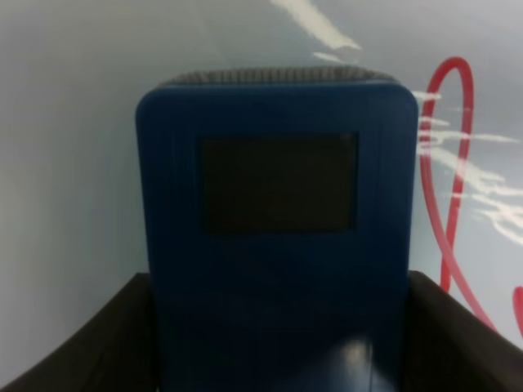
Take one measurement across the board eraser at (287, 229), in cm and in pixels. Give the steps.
Actual size ≈ 5.8 cm
Opposite edges: (147, 233), (410, 227)
Apparent size = √((410 - 147)² + (233 - 227)²) = 263 px
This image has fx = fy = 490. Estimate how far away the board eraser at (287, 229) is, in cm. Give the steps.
Depth = focal length · actual size / apparent size = 490 · 5.8 / 263 = 10.8 cm
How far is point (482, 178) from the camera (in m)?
0.138
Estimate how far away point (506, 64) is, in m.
0.133
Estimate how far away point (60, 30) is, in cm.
13.1
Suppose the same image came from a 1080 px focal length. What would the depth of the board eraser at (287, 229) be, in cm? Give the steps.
Depth = focal length · actual size / apparent size = 1080 · 5.8 / 263 = 23.8 cm
